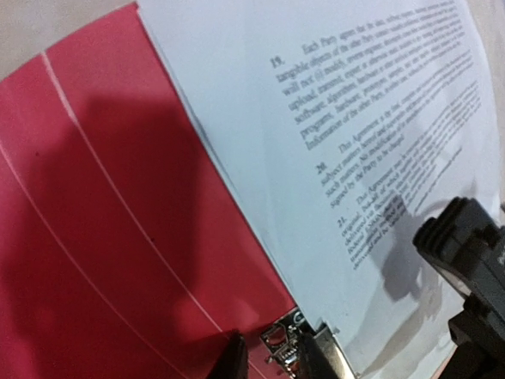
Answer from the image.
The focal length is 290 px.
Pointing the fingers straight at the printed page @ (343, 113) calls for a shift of 2.6 cm right and 7.1 cm up.
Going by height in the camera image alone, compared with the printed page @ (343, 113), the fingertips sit lower.
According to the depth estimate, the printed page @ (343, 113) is 10.3 cm from the camera.
